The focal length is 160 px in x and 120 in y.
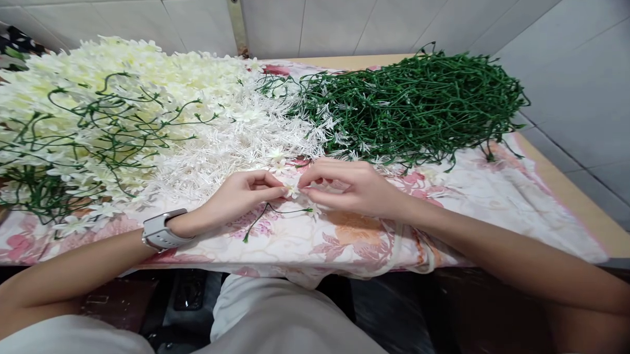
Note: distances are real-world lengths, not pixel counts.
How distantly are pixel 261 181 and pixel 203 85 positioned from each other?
10.33 inches

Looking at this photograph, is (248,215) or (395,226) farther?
(395,226)

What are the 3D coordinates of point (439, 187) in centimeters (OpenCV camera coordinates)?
(17.2, 2.1, 29.5)

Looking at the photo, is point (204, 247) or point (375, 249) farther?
point (375, 249)

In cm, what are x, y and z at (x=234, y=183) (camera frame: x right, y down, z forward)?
(-9.1, 1.0, 17.0)

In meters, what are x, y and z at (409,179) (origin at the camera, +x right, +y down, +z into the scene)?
(0.132, 0.005, 0.288)

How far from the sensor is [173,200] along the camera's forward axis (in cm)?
19.4

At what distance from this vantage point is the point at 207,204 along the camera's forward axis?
15.4cm

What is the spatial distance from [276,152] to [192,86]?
228 millimetres

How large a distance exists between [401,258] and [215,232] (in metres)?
0.234

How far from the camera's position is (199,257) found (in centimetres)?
17.2

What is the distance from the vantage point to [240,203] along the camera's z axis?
16.0cm

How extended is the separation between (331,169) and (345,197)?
41mm

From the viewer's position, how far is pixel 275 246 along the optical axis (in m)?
0.199

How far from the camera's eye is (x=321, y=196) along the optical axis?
0.182 m

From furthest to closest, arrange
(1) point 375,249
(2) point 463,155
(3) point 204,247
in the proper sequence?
1. (2) point 463,155
2. (1) point 375,249
3. (3) point 204,247

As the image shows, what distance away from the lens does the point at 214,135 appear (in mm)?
204

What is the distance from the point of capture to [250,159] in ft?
0.768

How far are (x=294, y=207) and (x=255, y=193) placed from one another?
0.076 meters

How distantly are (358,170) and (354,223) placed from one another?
0.112 meters

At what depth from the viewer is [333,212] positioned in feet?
0.780

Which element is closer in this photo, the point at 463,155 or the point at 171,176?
the point at 171,176

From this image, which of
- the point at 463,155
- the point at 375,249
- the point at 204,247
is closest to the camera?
the point at 204,247
